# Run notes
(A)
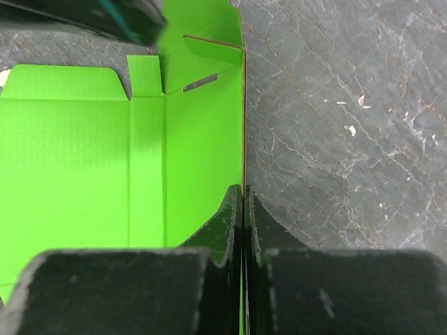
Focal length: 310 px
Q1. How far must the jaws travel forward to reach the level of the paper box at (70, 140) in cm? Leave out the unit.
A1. 5.4

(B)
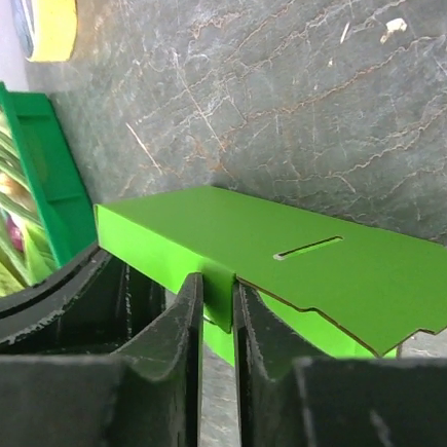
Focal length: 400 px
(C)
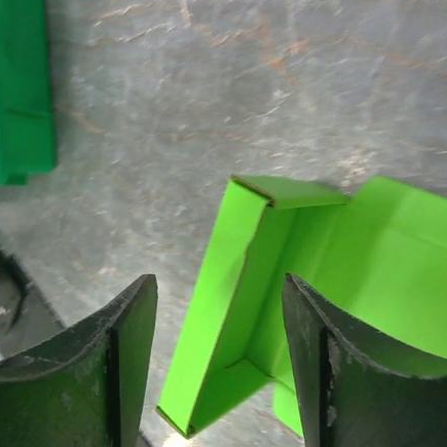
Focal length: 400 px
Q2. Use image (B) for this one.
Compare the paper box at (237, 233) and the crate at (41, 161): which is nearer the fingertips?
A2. paper box

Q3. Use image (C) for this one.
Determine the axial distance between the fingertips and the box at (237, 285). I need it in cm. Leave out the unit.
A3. 0.9

